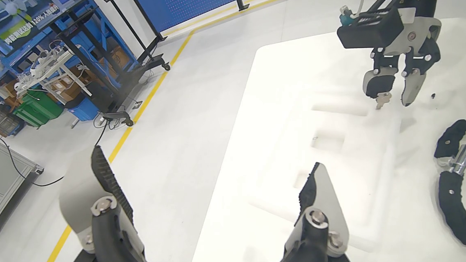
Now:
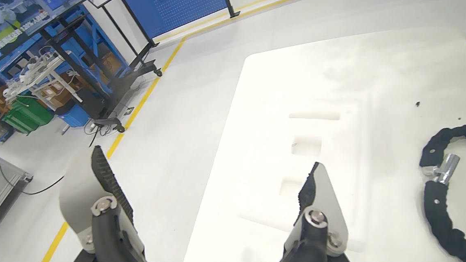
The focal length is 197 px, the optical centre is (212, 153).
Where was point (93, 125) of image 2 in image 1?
[102, 119]
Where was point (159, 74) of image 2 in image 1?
[167, 68]
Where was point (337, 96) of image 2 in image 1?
[351, 86]
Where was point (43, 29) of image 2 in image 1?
[53, 23]
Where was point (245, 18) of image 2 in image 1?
[254, 10]
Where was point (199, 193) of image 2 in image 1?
[207, 186]
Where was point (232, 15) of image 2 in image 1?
[241, 8]
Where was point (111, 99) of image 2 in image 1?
[120, 93]
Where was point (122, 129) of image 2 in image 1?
[130, 123]
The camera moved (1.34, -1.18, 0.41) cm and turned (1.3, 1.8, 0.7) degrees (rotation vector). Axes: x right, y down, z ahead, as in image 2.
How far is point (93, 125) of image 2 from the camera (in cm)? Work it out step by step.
Same point in image 1: (102, 119)
Lens distortion: small
Without the rotation = (102, 119) rotated by (-1.3, -1.8, -0.7) degrees = (94, 124)
Disparity in x = 94 − 93 = 1 px, too small to triangulate
Depth ≈ 240.6 cm
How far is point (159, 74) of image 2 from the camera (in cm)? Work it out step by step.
Same point in image 1: (167, 68)
Lens distortion: small
Without the rotation = (167, 68) rotated by (-1.3, -1.8, -0.7) degrees = (160, 73)
Disparity in x = 160 − 159 = 1 px, too small to triangulate
Depth ≈ 252.6 cm
